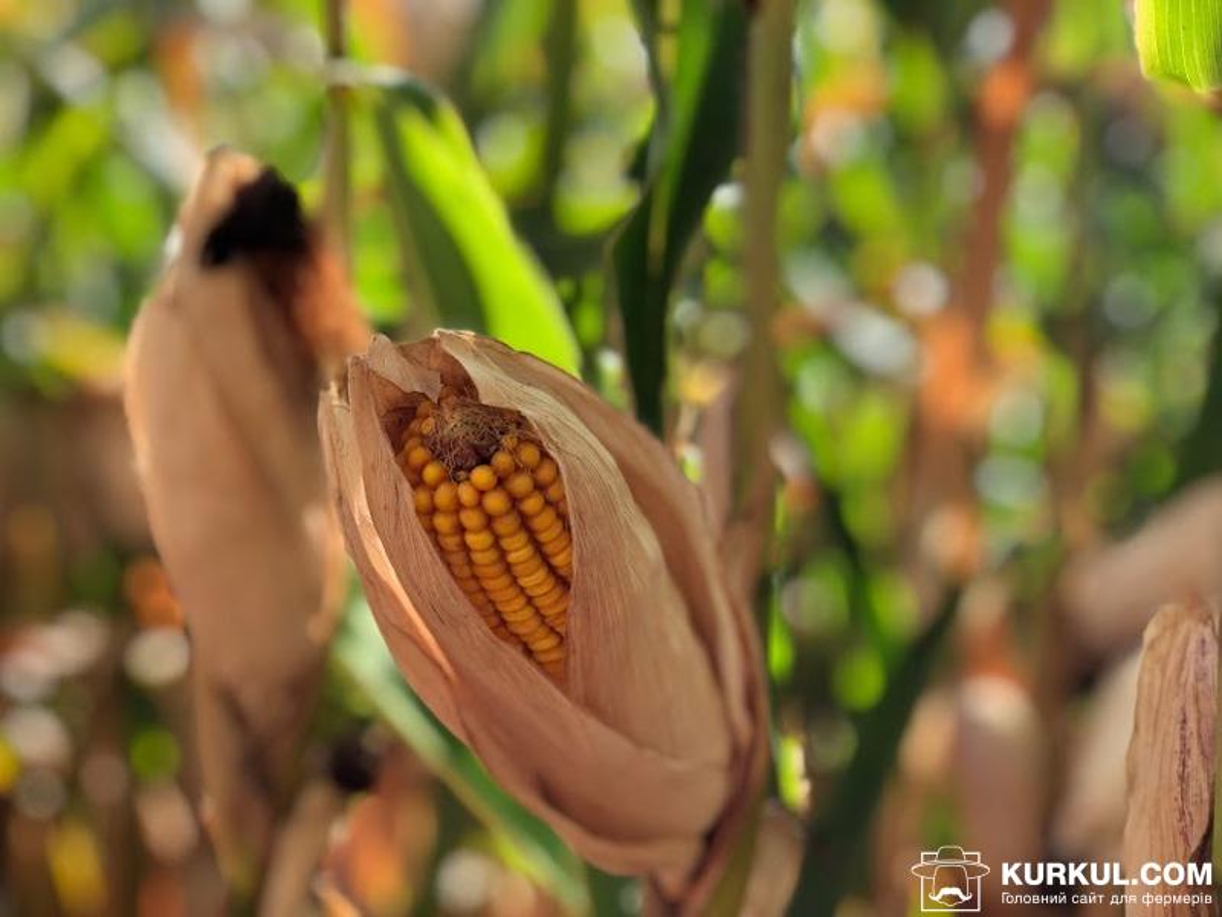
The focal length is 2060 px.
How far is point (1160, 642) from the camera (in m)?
0.596
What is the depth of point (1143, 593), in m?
0.909
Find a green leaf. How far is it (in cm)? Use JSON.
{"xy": [462, 231], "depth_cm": 72.7}
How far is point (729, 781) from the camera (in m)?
0.647
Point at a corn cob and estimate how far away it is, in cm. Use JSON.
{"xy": [494, 518], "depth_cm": 56.8}
